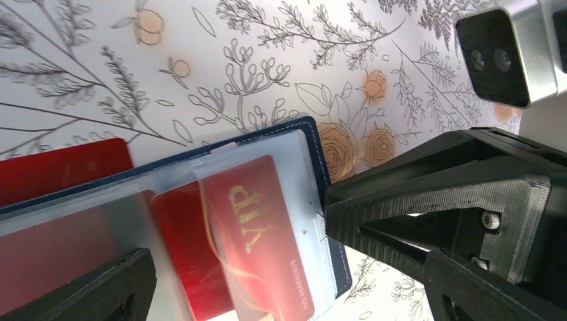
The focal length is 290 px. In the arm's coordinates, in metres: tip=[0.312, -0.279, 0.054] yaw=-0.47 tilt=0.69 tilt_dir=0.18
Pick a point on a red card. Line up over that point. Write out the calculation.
Red card: at (245, 202)
Spot straight below the gripper: (246, 238)
Error right in the picture ≈ 0.000 m
Error up in the picture ≈ 0.015 m
Picture right, in the arm's axes = (cos(yaw), sin(yaw)) = (cos(-0.47), sin(-0.47)) = (0.892, -0.453)
Picture up, in the arm's axes = (-sin(yaw), cos(yaw)) = (0.453, 0.892)
Move = error right × picture right + error up × picture up = 0.000 × (0.892, -0.453) + 0.015 × (0.453, 0.892) = (0.007, 0.013) m
Goal = tip + move = (0.312, -0.279) + (0.007, 0.013) = (0.319, -0.266) m
Length of the move = √(0.007² + 0.013²) = 0.015 m
Lined up before the move (within 0.02 m)? 0.015 < 0.02, so yes
